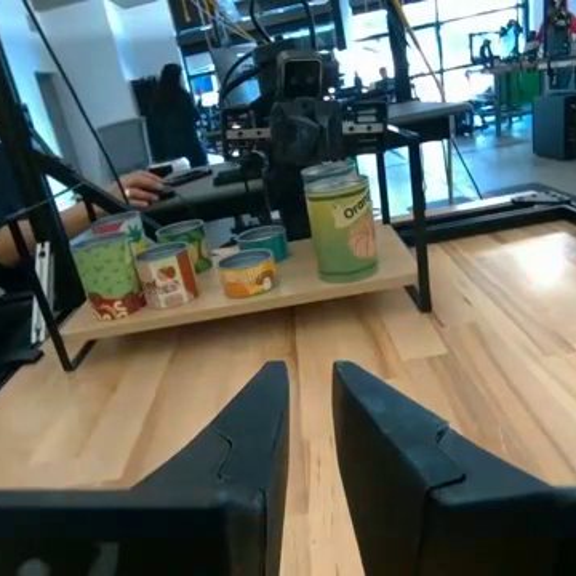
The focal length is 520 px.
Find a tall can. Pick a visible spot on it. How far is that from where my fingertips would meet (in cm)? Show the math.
Where the fingertips would meet: pixel (317, 380), depth: about 10.9 cm
Tall can: pixel (101, 250), depth: about 56.0 cm
Forward = object depth - fingertip depth = 56.0 - 10.9 = 45.1 cm
Right of the fingertips: about -18.9 cm
Down from the fingertips: about -6.4 cm
Straight-line distance = sqrt(forward^2 + right^2 + down^2) = sqrt(45.1^2 + (-18.9)^2 + (-6.4)^2) = 49.3 cm
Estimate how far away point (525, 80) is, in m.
4.524
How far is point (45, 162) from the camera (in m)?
0.727
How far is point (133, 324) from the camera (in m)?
0.566
